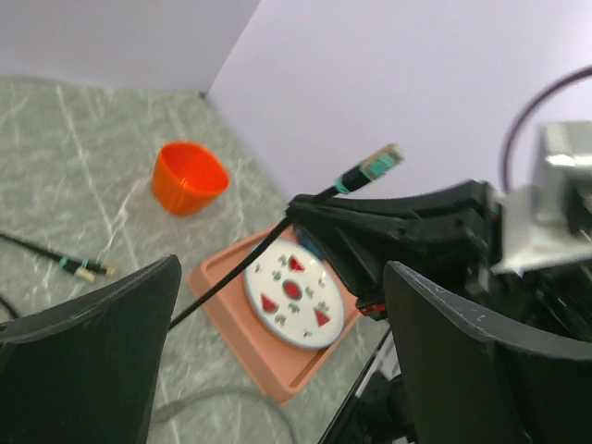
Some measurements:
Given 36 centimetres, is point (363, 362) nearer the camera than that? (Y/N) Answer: N
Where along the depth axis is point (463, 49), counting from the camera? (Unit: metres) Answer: 0.611 metres
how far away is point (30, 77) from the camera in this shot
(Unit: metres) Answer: 0.586 metres
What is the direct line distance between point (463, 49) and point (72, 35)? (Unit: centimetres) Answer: 64.6 centimetres
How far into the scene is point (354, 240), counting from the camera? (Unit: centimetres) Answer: 23.8 centimetres
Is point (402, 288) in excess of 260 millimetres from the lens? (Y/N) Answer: N
